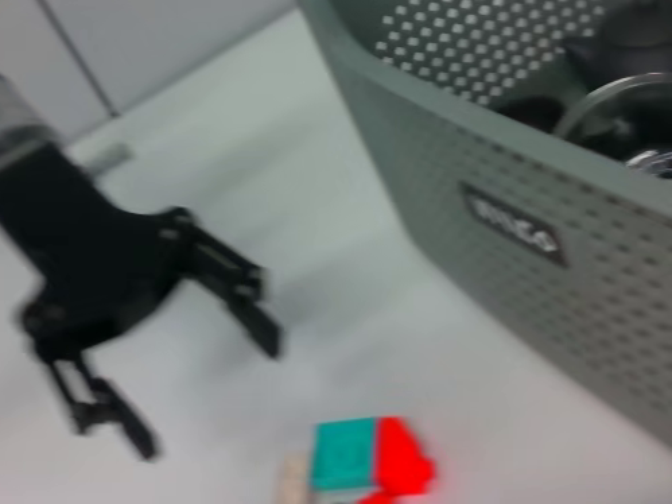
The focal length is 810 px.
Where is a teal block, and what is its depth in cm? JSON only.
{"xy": [344, 450], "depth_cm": 38.6}
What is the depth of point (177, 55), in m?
0.81
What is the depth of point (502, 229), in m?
0.34
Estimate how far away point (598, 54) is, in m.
0.48
